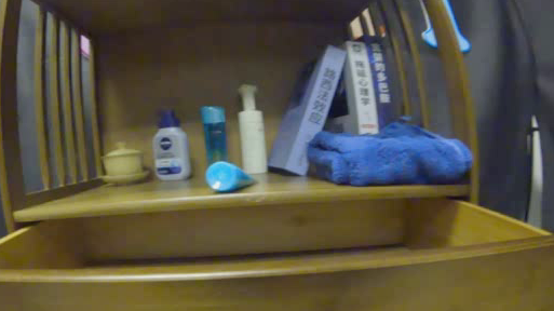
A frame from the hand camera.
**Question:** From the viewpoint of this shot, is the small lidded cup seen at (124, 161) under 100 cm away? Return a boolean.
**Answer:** True

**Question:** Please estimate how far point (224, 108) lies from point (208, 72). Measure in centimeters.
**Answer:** Straight line: 9.1 cm.

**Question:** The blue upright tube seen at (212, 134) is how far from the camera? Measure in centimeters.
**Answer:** 61.5 cm, roughly.

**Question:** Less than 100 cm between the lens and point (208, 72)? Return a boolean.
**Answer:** True

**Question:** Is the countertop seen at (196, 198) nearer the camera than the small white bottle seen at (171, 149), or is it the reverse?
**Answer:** The countertop.

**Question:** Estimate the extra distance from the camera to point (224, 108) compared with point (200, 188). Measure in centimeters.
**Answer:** About 25.8 cm.

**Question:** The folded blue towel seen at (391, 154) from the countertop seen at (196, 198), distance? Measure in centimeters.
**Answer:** About 21.5 cm.

